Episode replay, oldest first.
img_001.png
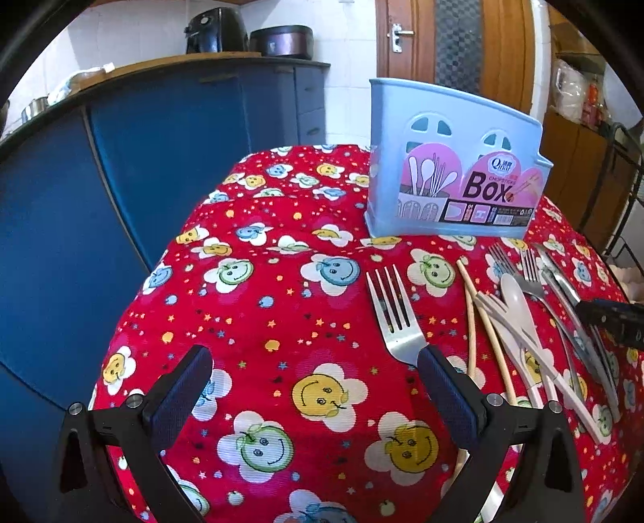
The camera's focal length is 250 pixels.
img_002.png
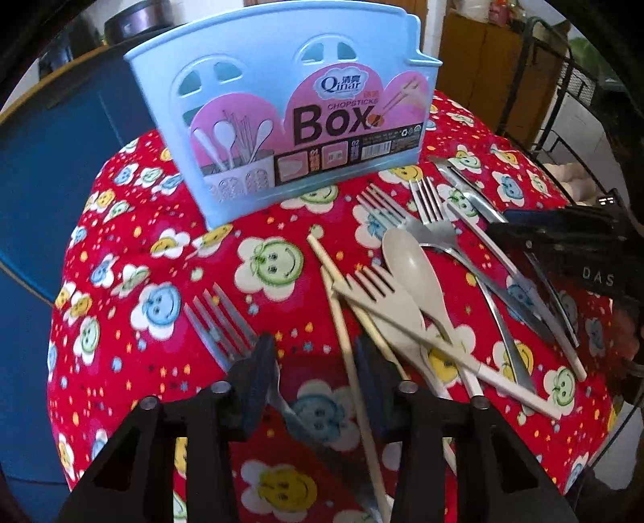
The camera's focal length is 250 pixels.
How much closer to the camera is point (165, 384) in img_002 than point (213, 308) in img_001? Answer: 0.045m
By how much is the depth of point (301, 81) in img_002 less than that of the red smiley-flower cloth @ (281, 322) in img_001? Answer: 0.056m
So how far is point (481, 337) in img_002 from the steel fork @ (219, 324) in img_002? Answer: 0.147m
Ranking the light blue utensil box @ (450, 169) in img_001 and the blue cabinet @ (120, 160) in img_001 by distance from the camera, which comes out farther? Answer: the blue cabinet
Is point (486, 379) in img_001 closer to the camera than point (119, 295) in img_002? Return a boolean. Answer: true
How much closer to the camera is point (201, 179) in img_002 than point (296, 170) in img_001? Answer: 0.208m
